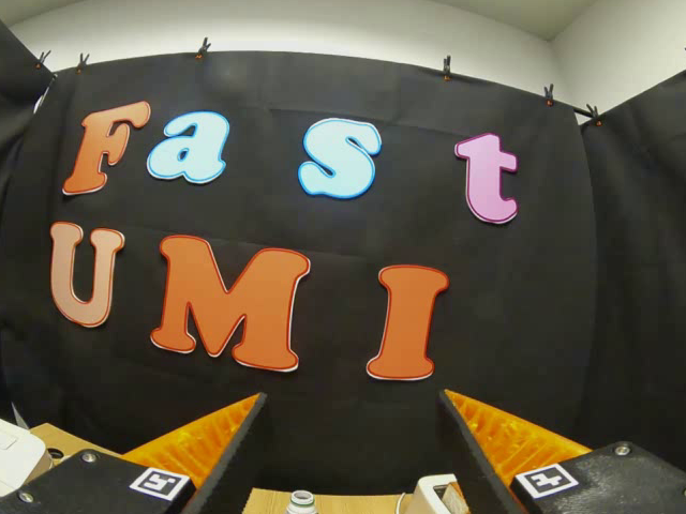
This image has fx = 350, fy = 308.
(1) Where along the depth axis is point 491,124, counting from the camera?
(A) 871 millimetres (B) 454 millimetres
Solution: A
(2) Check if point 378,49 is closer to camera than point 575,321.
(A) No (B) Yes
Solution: A
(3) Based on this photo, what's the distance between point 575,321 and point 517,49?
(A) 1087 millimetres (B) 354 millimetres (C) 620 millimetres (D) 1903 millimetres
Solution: D
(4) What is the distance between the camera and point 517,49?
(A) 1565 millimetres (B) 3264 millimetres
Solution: A
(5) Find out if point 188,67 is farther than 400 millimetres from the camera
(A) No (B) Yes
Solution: B
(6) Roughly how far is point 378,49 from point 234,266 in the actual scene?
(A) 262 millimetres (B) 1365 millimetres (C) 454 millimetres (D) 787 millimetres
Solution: B
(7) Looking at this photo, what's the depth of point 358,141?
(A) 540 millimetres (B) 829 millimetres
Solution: B
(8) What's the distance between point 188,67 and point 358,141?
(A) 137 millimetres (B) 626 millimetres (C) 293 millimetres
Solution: B
